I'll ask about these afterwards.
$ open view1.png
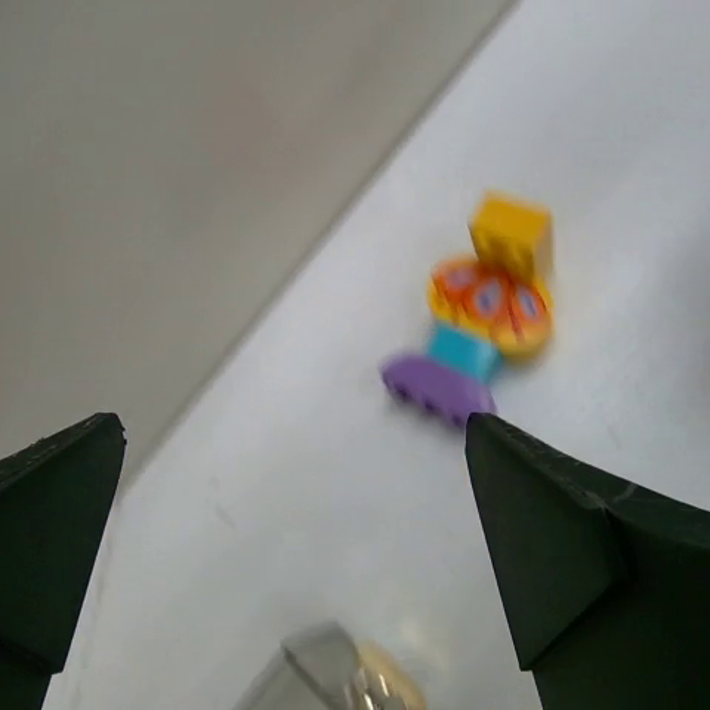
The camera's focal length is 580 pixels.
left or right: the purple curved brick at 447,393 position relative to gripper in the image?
right
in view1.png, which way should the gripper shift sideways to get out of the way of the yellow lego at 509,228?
left
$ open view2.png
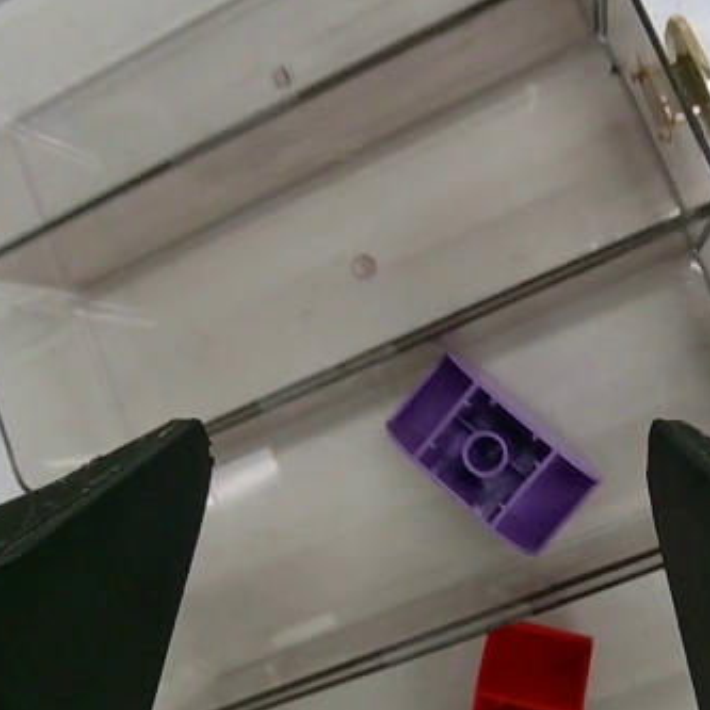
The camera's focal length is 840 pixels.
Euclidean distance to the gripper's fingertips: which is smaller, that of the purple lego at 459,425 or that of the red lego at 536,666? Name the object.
the purple lego
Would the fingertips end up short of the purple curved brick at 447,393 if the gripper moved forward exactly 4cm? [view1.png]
yes
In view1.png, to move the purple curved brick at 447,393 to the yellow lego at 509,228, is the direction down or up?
up
